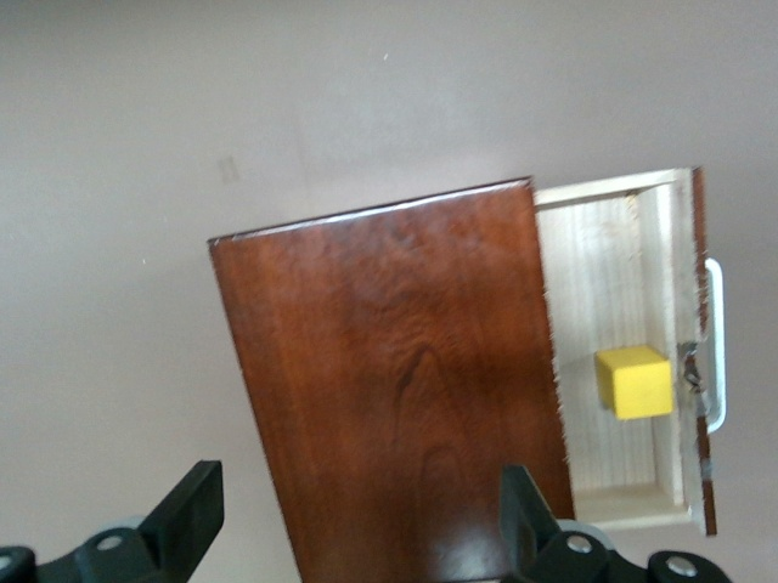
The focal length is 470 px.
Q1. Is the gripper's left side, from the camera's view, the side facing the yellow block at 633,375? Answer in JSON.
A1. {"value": "no"}

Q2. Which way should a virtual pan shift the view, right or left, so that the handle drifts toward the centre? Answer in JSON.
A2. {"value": "right"}

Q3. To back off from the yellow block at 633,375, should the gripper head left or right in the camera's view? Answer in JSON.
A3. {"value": "left"}

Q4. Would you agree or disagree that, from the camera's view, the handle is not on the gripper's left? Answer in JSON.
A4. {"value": "agree"}

